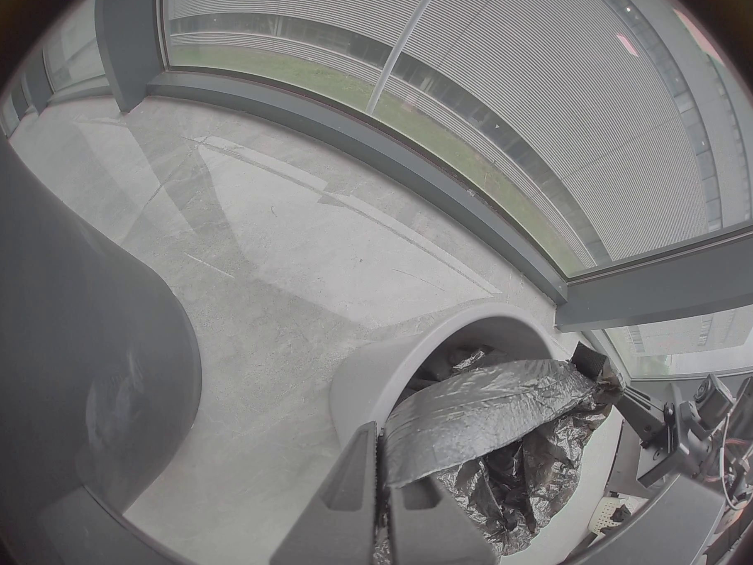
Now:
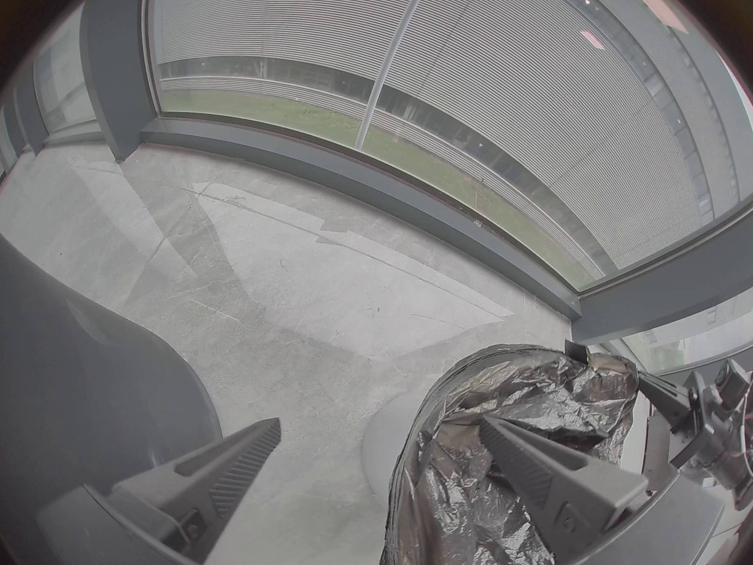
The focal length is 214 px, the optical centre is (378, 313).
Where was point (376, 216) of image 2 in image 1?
[370, 174]
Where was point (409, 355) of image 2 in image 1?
[386, 307]
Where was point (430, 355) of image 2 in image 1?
[406, 310]
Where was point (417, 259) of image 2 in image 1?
[405, 219]
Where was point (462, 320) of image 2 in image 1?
[443, 283]
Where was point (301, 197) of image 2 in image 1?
[298, 150]
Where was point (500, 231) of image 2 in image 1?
[494, 204]
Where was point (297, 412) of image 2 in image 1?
[273, 348]
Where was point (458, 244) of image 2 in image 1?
[448, 210]
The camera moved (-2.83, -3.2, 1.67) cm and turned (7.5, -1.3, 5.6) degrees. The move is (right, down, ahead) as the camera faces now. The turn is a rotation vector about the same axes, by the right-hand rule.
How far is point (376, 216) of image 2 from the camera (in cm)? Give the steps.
Match in image 1: (370, 174)
Lens distortion: too large to triangulate
Estimated depth ≈ 38.9 cm
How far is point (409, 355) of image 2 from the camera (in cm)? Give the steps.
Match in image 1: (386, 307)
Lens distortion: small
Without the rotation = (386, 307) rotated by (-7.5, 1.3, -5.6) degrees = (392, 334)
Disparity in y = 334 - 355 = -21 px
Pixels from centre = 334 - 313 = 21 px
Depth = (focal length · move down - pixels from centre · move ahead) / disparity = (214 · (-3.2) - 21 · 1.67) / (-21) = (-684.8 - 35.07) / (-21) = -719.87 / (-21) = 34.3 cm
